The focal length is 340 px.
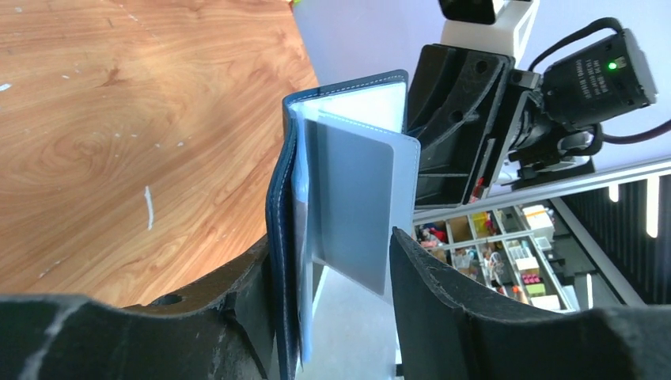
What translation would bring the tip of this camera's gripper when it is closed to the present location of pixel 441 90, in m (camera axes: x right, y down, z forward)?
(0.068, -0.086, 0.079)

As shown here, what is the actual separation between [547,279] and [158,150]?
4819 millimetres

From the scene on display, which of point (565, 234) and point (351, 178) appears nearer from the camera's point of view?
point (351, 178)

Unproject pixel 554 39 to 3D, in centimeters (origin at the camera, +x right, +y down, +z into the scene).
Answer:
(41.3, -29.8, 65.7)

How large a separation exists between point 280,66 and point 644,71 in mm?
468

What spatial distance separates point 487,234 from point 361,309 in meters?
4.884

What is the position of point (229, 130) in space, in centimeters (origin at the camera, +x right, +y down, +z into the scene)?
(-12.5, -7.0, 37.8)

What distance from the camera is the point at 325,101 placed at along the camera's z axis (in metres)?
0.145

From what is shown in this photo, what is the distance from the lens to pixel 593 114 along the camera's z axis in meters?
0.242

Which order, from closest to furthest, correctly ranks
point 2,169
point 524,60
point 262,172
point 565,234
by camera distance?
point 2,169, point 262,172, point 524,60, point 565,234

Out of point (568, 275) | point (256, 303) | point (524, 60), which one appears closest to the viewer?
point (256, 303)

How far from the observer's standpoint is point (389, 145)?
4.95 inches

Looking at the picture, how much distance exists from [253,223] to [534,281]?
466.2cm

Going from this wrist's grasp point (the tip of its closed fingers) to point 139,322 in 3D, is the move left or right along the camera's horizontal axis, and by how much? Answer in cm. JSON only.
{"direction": "left", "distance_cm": 2.3}

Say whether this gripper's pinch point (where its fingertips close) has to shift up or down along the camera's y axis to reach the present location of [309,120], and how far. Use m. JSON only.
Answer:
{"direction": "up", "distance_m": 0.045}

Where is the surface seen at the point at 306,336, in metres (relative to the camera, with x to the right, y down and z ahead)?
(-0.013, 0.055, 0.130)

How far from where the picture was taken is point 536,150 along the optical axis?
311 mm

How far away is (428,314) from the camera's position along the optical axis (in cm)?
8.2

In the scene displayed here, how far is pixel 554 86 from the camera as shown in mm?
251

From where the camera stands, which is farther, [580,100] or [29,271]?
[580,100]

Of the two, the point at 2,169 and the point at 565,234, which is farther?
the point at 565,234

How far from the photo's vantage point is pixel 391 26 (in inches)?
27.91

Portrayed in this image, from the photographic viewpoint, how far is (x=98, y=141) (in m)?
0.229

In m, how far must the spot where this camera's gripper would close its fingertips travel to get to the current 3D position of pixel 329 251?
0.013

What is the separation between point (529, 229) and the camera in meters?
4.715

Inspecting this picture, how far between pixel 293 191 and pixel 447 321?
0.212ft

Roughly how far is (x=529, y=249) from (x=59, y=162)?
5091 mm
